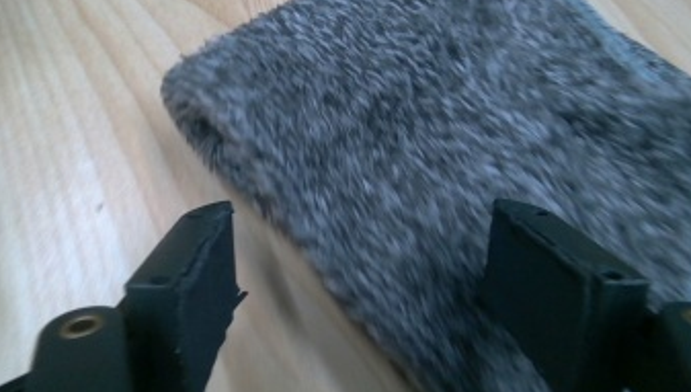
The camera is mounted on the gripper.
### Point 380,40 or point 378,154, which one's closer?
Point 378,154.

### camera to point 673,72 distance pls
Approximately 167 millimeters.

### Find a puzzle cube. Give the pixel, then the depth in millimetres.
This photo doesn't show any puzzle cube.

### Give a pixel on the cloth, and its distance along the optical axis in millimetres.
462,159, 125 millimeters

